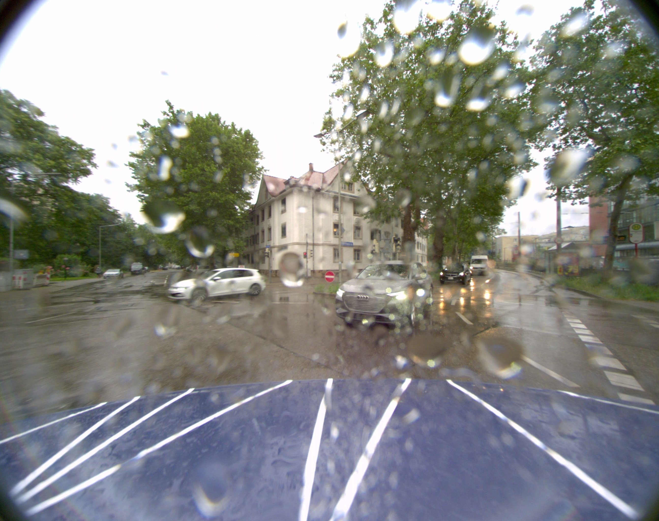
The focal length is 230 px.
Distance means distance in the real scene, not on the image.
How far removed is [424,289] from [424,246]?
5691 cm

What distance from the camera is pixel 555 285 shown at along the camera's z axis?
622 inches

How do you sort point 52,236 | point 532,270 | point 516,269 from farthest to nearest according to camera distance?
point 516,269 → point 532,270 → point 52,236

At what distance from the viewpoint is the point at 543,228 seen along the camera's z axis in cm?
2091

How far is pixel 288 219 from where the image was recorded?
2656 centimetres

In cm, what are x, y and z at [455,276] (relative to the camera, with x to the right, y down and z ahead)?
(917, 97, 1699)

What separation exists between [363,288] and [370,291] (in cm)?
35

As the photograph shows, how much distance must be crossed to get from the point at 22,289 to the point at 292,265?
20409 millimetres

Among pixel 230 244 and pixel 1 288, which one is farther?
pixel 230 244

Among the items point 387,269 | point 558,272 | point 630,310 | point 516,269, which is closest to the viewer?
point 387,269

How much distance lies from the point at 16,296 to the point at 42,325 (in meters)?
13.7

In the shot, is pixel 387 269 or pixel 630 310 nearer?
pixel 387 269

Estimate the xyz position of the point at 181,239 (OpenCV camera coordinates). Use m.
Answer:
(-24.68, -3.98, 38.28)

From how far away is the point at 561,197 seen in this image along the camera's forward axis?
15.0 metres

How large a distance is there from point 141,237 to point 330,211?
7618 centimetres

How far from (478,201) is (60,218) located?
4228cm

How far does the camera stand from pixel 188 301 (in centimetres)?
965

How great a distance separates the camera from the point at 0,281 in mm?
15513

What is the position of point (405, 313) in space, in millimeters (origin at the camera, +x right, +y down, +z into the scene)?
(1642, 1094, 5068)

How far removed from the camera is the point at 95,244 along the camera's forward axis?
48.6 m

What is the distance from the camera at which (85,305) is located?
35.7ft

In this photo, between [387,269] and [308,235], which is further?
[308,235]

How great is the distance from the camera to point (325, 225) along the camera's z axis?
26.8 m
